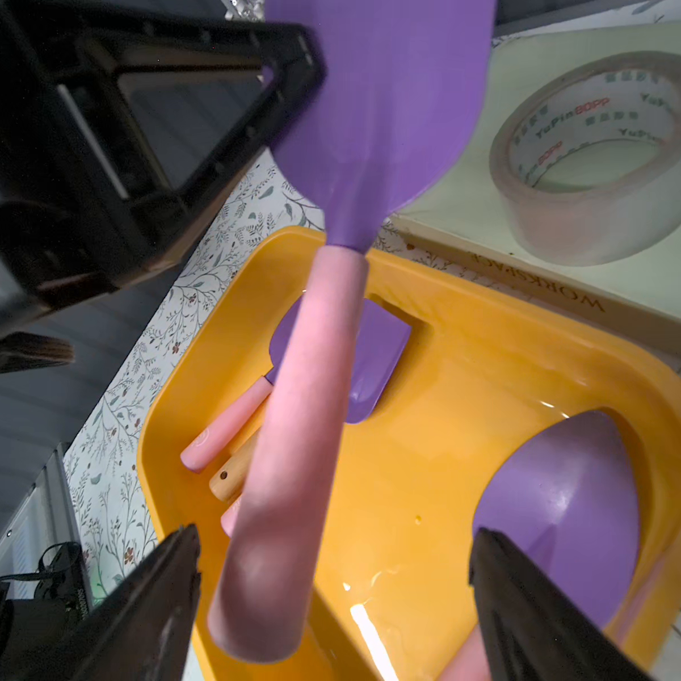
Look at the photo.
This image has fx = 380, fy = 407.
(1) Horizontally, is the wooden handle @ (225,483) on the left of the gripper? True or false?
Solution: True.
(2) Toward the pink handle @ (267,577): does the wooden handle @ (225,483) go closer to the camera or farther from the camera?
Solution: Closer.
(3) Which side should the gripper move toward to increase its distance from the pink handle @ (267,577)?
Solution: Right.
